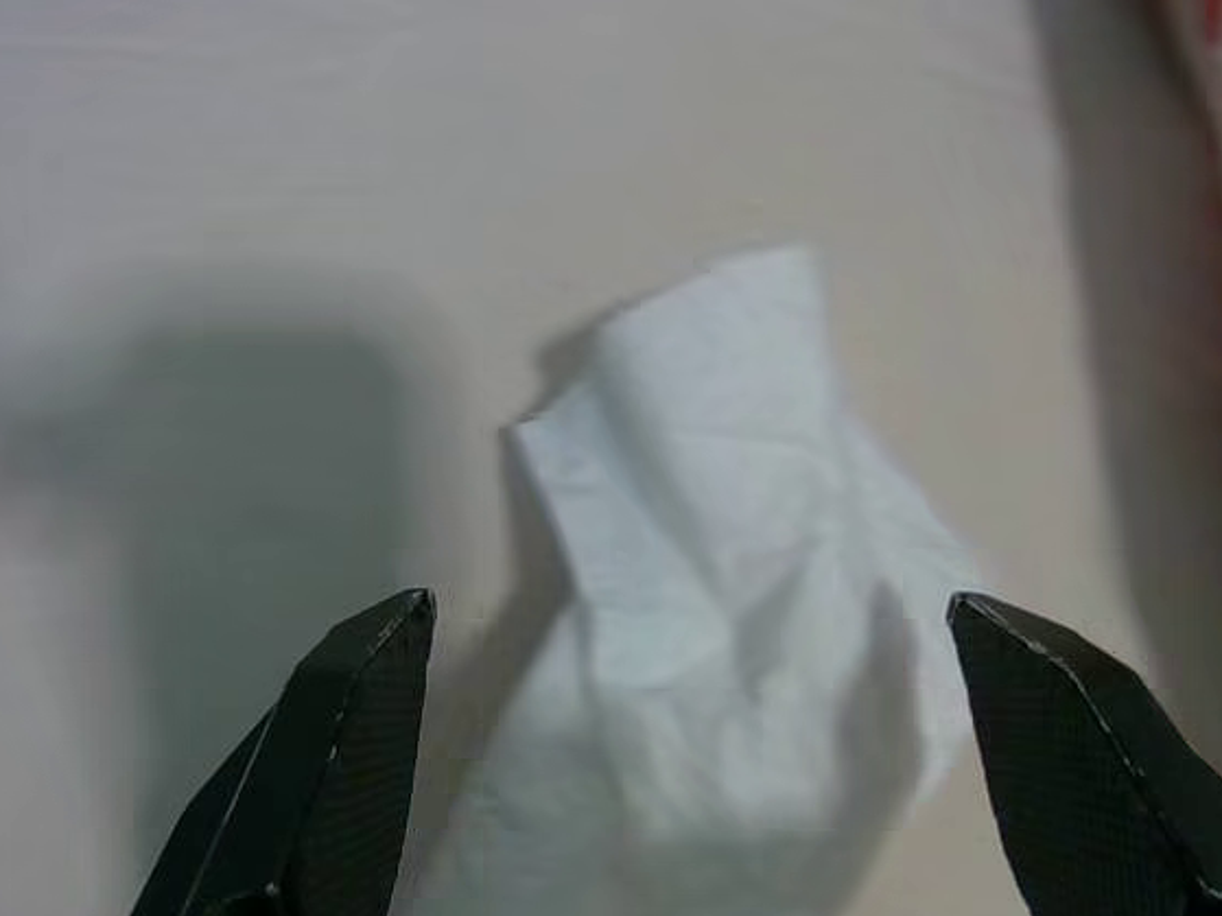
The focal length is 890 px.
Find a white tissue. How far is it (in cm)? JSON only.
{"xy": [737, 709], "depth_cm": 11.2}
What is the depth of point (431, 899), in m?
0.119
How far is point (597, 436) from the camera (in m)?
0.129
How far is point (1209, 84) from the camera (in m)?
0.169
